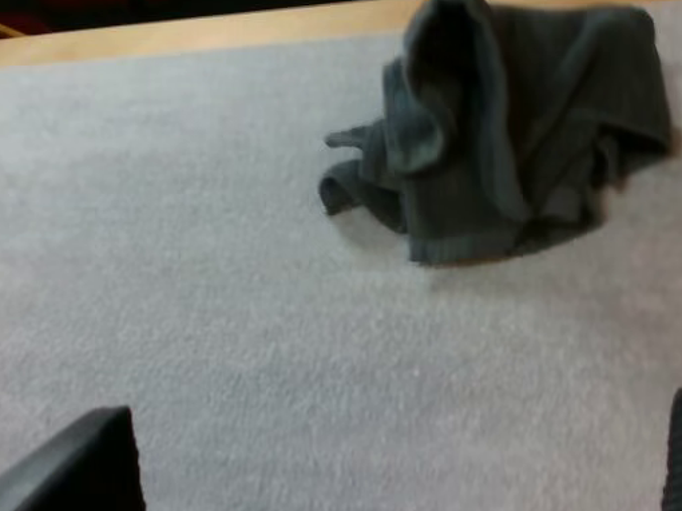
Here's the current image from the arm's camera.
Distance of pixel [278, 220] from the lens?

Somewhere near 60.8 cm.

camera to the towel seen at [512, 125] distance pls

Looks like 49.4 cm.

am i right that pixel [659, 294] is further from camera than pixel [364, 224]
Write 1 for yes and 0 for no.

0

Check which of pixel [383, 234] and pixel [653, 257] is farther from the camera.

Pixel [383, 234] is further.

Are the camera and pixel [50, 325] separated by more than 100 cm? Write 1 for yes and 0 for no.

0

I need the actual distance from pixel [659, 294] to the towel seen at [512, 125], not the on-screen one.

It comes to 13.2 cm.

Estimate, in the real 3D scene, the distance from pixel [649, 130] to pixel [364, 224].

Around 19.7 cm, point to point.

